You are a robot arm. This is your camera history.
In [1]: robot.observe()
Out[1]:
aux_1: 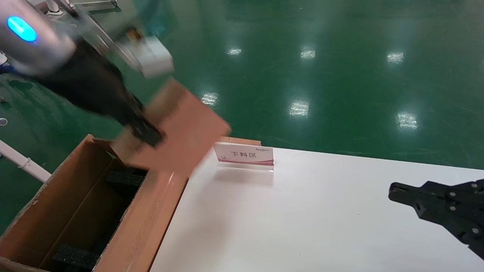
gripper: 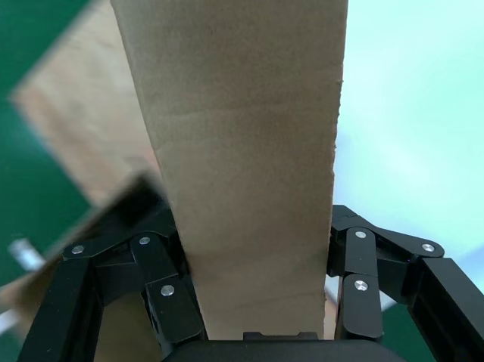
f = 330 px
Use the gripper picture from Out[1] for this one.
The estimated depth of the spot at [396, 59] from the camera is 45 centimetres.
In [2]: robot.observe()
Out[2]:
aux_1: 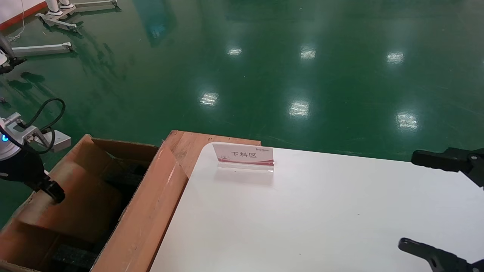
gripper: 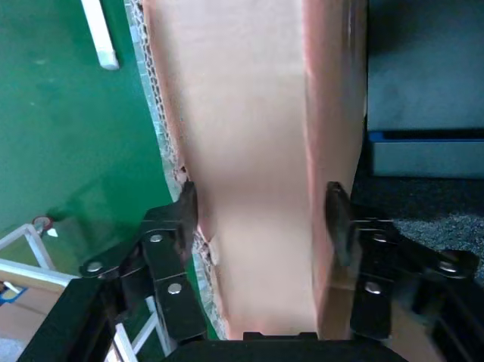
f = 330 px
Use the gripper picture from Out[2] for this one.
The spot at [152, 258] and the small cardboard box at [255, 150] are 6 centimetres apart.
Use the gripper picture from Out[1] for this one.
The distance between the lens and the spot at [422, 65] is 45 centimetres.
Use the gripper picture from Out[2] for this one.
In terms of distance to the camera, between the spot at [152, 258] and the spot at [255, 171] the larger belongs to the spot at [255, 171].
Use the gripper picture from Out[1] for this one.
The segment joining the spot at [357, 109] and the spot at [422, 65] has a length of 10 centimetres.
